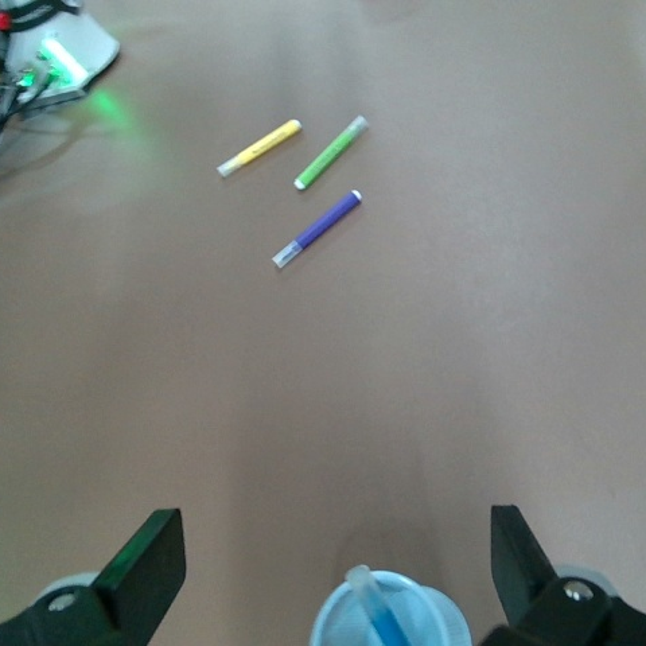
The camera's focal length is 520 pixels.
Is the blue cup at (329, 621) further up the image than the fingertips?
No.
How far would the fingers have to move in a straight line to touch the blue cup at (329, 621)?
Something like 0.222m.
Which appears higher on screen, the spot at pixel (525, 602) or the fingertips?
In the picture, the fingertips appear higher than the spot at pixel (525, 602).
